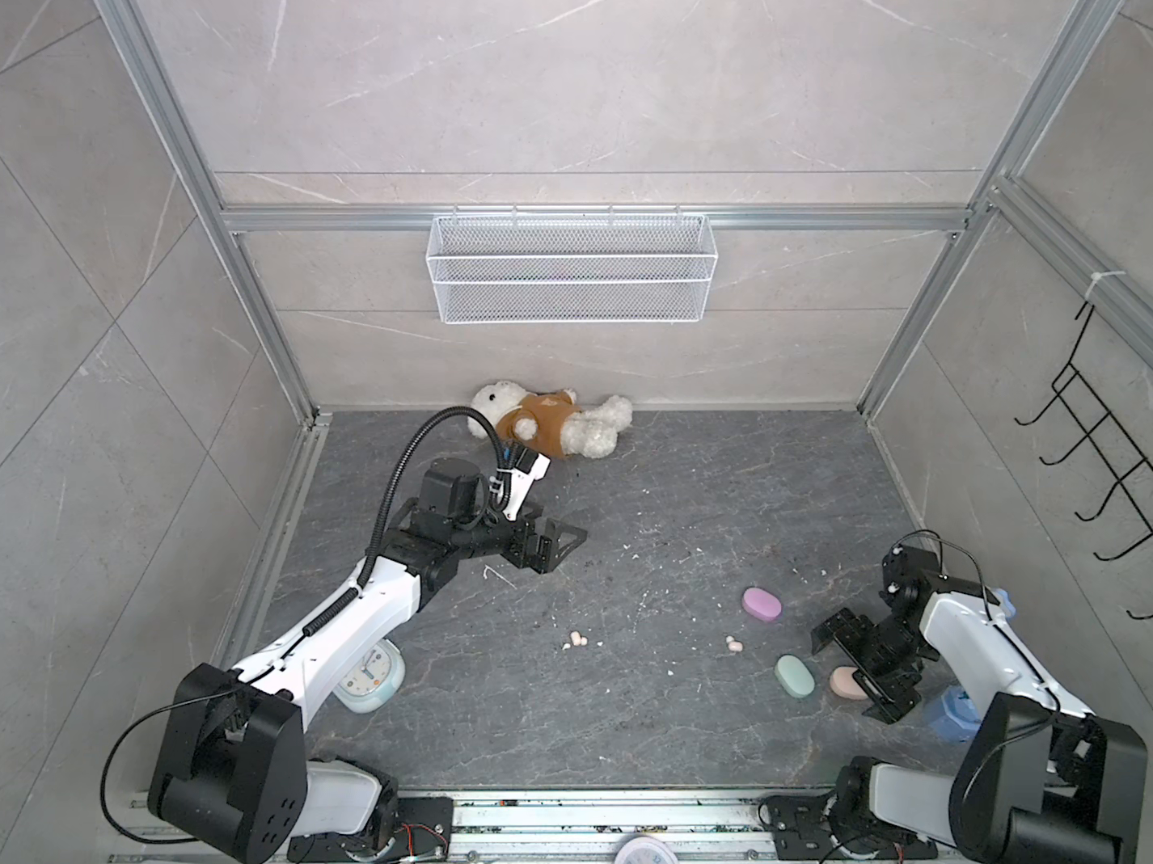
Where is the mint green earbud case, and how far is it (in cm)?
(791, 674), 86.1 cm
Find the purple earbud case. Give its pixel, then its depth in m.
(758, 602), 0.934 m
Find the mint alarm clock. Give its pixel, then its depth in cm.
(370, 686), 84.3 cm
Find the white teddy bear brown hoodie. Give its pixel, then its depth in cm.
(552, 423), 108.3 cm
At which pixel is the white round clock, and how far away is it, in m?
(646, 862), 0.711 m
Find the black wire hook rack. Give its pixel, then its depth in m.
(1134, 477), 0.704 m
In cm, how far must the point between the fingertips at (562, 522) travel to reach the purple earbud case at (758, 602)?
36.2
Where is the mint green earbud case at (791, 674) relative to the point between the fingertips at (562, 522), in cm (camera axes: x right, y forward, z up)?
33.6, 4.7, -22.7
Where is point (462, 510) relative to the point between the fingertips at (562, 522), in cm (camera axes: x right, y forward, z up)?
-11.3, -14.8, 2.9
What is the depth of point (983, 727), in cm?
45.3
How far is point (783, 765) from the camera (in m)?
0.803
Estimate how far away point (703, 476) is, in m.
1.126
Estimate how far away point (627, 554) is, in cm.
101.6
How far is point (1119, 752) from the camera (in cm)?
41.6
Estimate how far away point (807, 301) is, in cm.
107.8
